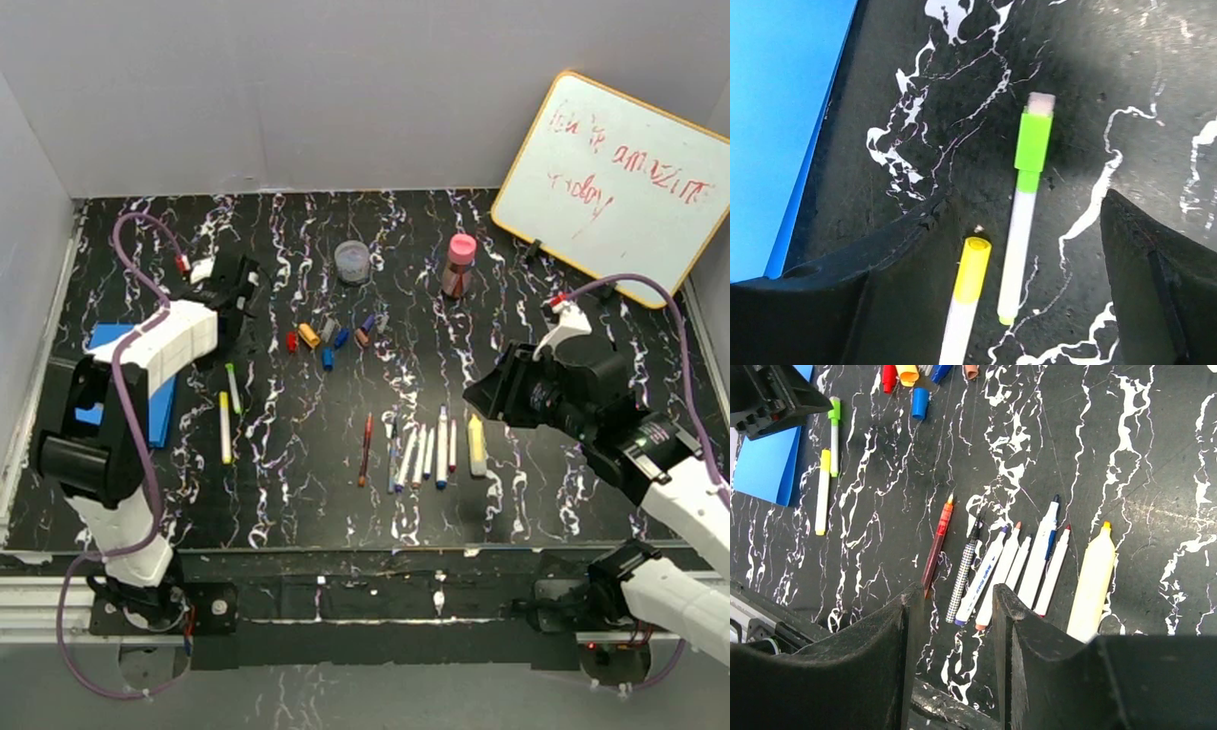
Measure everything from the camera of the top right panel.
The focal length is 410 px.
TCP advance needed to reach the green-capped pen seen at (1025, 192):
1.6 cm.
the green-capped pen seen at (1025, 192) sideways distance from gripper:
Left by 0.2 cm.
